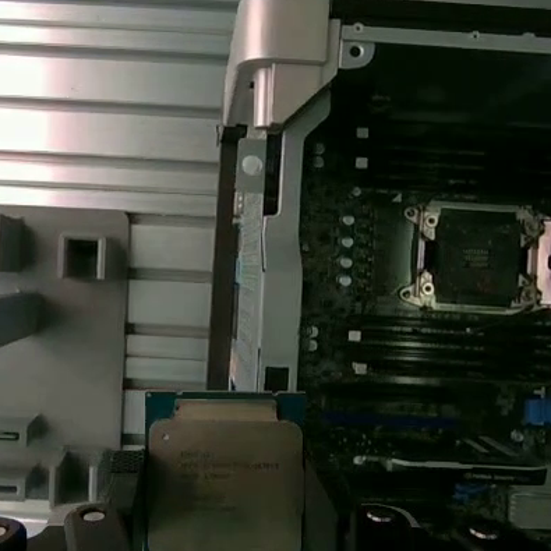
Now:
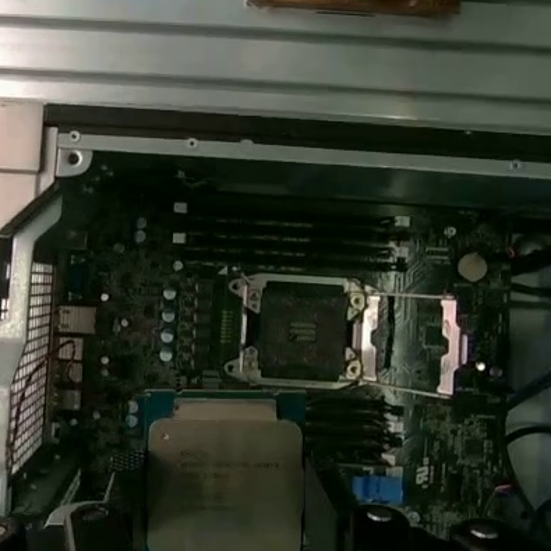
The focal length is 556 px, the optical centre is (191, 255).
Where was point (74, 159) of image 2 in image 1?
[356, 52]
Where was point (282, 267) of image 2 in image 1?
[455, 194]
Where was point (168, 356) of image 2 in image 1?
[347, 281]
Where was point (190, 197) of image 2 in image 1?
[370, 123]
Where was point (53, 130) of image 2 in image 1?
[336, 22]
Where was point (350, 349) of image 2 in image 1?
[523, 275]
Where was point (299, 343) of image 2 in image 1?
[473, 270]
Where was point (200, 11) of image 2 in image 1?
out of view
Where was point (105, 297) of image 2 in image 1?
hidden
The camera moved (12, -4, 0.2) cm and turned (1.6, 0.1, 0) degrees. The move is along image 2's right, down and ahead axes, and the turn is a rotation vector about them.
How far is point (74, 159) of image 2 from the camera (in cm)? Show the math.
Same point in image 1: (356, 52)
Lens distortion: small
With the camera's turn undone = (356, 52) rotated by (-1.6, -0.1, 0) degrees = (353, 70)
Shift in x = 353 - 74 = 279 px
Pixels from centre = 353 - 191 = 162 px
Depth = (focal length · move right - pixels from centre · move ahead) / shift = (556 · 12 - 162 · 0.2) / 279 = (6672 - 32.4) / 279 = 6639.6 / 279 = 23.8 cm
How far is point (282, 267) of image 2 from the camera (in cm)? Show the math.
Same point in image 1: (455, 194)
Lens distortion: small
With the camera's turn undone = (455, 194) rotated by (-1.6, -0.1, 0) degrees = (453, 210)
Shift in x = 453 - 282 = 171 px
Pixels from centre = 453 - 191 = 262 px
Depth = (focal length · move right - pixels from centre · move ahead) / shift = (556 · 12 - 262 · 0.2) / 171 = (6672 - 52.4) / 171 = 6619.6 / 171 = 38.7 cm
